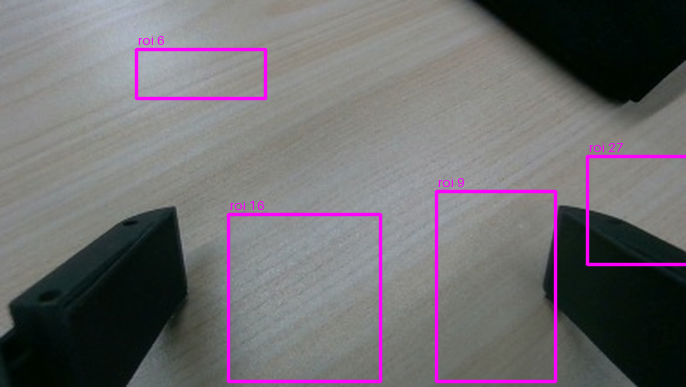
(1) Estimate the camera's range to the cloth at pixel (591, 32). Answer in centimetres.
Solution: 14.5 cm
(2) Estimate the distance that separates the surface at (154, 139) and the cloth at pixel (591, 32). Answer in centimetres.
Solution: 16.5 cm
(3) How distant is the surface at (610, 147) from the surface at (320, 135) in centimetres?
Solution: 9.6 cm
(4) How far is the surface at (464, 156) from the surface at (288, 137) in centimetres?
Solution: 5.7 cm
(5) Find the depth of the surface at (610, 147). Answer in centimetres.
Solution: 12.5 cm
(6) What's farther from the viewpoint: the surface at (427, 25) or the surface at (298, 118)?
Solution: The surface at (427, 25)
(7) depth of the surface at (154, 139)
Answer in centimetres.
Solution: 11.9 cm
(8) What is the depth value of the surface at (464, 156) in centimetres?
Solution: 12.1 cm
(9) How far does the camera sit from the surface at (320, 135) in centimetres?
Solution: 12.2 cm
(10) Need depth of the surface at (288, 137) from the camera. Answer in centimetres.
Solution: 12.1 cm
